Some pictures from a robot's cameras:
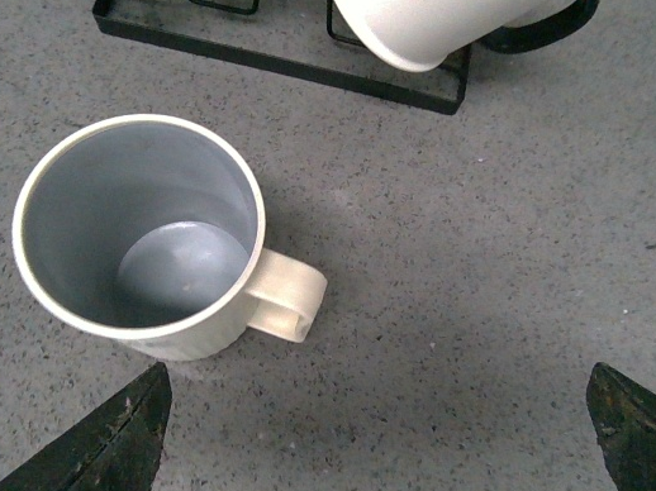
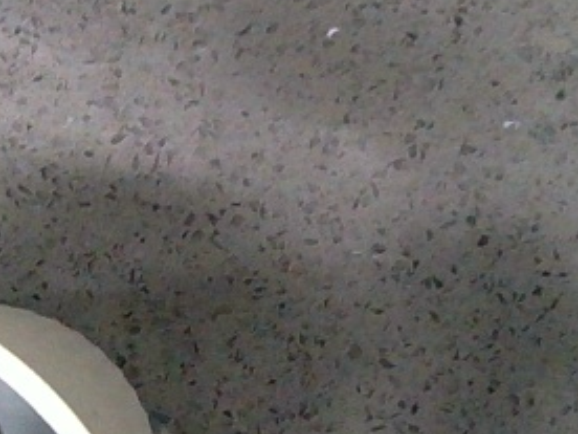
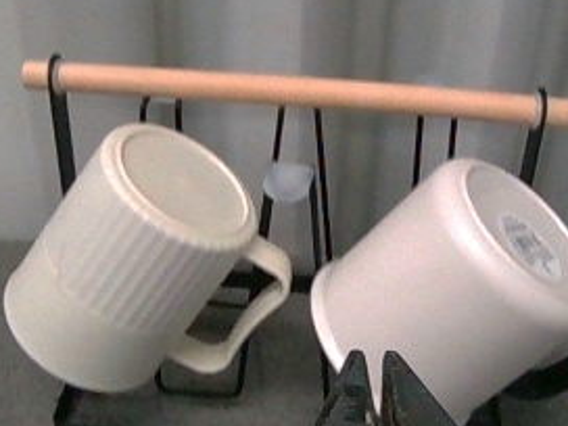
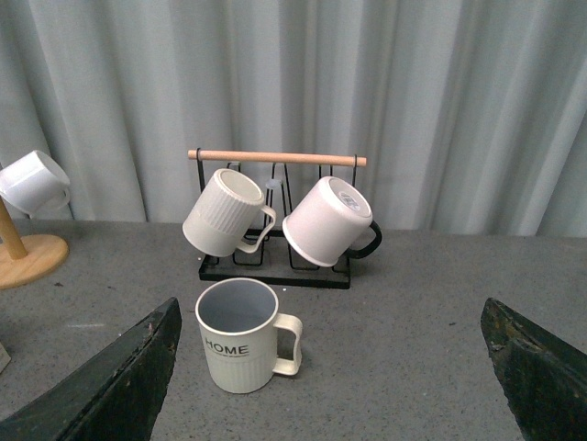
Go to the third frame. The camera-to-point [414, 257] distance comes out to 12.9 inches.
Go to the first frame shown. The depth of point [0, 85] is 11.4 inches.
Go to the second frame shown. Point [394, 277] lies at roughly 7.4 inches from the camera.
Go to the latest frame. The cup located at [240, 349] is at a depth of 13.7 inches.
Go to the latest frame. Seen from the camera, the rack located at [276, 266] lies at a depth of 22.8 inches.
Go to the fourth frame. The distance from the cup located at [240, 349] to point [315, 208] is 7.6 inches.
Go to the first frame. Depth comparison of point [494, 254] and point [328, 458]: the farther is point [494, 254].
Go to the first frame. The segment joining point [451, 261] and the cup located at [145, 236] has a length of 6.6 inches.
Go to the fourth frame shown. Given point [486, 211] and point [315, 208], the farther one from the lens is point [486, 211].
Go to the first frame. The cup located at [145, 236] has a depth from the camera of 10.5 inches.
